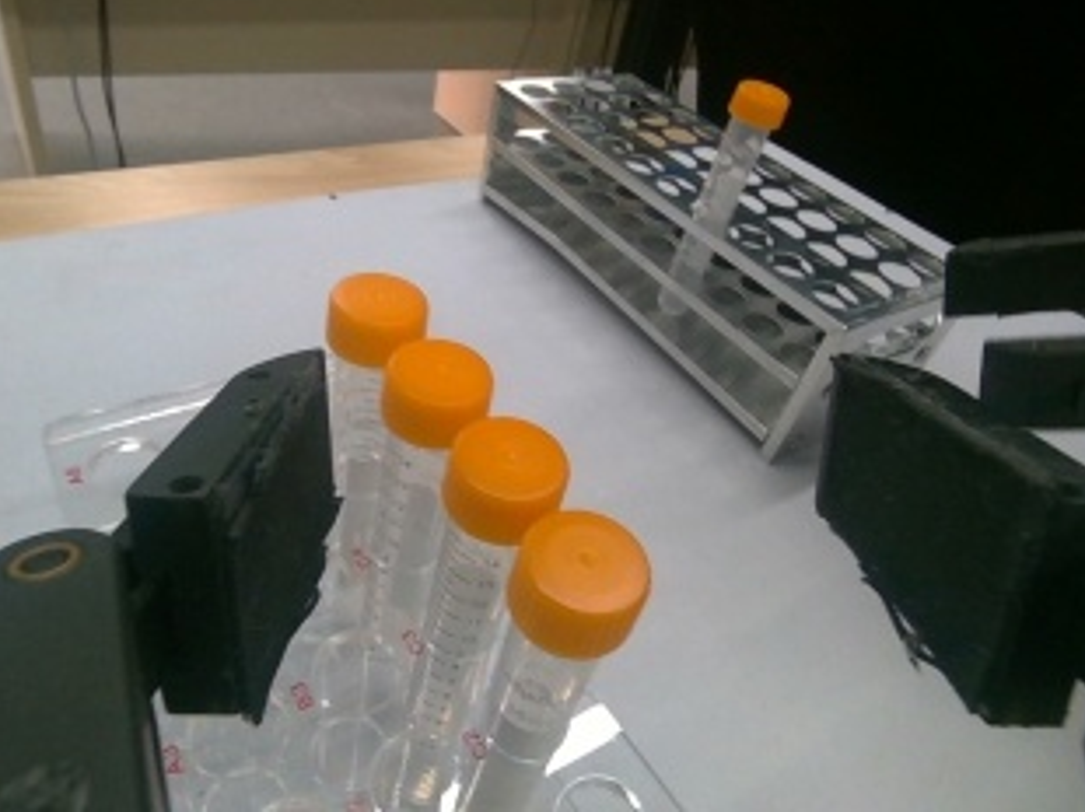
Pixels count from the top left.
* **the orange screw cap at column 579, row 575 grasp width:** 19 millimeters
* **the orange screw cap at column 579, row 575 range from camera:** 113 millimeters
